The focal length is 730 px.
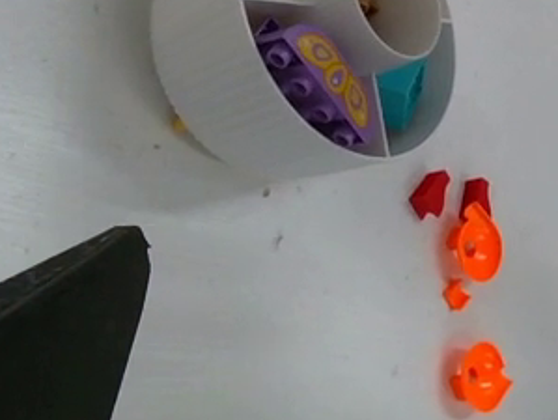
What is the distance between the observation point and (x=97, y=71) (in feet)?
1.184

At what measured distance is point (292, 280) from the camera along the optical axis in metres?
0.419

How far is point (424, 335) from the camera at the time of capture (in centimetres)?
48.2

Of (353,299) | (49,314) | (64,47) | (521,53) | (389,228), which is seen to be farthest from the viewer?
(521,53)

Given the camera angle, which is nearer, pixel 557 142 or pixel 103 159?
pixel 103 159

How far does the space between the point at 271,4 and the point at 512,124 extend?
0.347 meters

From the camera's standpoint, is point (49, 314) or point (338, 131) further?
point (338, 131)

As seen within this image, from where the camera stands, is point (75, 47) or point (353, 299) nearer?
point (75, 47)

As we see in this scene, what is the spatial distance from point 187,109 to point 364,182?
154mm

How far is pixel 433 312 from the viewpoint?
492 mm

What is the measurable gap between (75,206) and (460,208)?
11.31 inches

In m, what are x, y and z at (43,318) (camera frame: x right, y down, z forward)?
(-0.034, 0.016, 0.115)

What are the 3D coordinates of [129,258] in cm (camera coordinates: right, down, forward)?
(-2.9, 0.9, 14.9)

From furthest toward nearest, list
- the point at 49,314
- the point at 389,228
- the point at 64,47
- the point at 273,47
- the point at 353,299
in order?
the point at 389,228 > the point at 353,299 > the point at 64,47 > the point at 273,47 > the point at 49,314

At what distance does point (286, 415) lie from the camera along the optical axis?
40.3 cm

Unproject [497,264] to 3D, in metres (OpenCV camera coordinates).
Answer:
(0.158, 0.039, 0.515)

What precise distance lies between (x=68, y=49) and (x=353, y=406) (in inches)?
9.86

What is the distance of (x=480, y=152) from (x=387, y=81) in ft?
0.713

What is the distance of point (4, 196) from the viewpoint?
1.071 ft

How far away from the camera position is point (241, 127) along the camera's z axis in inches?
13.21

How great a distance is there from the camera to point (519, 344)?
0.550 meters

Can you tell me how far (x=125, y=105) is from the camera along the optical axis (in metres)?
0.368
